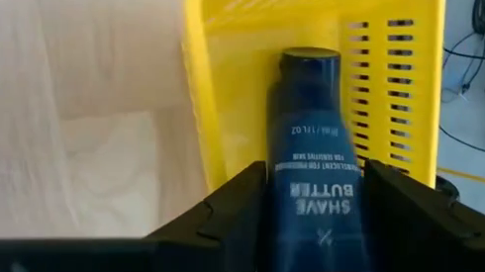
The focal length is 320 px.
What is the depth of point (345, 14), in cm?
16.8
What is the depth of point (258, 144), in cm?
16.8
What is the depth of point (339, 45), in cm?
17.7
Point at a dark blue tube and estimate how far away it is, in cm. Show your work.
Pixel: (307, 151)
Opposite edges: (268, 171), (359, 171)
Apparent span = 359 - 268 = 91 px
Real span ≈ 2.6 cm
Depth = focal length × real span / apparent span = 320 × 2.6 / 91 = 9.1 cm
